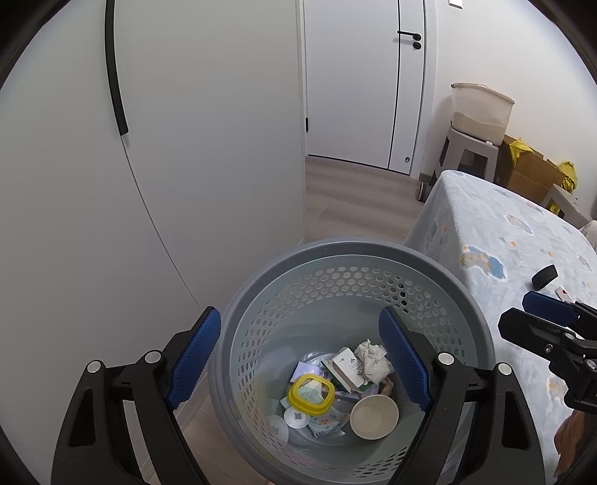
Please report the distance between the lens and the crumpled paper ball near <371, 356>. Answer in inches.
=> 12.4 inches
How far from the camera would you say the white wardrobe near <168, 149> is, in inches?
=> 10.6 inches
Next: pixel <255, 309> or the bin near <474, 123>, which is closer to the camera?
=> pixel <255, 309>
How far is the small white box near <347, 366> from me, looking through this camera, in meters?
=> 0.341 meters
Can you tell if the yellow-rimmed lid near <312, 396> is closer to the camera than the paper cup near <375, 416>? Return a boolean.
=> false
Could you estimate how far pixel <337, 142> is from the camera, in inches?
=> 58.6 inches
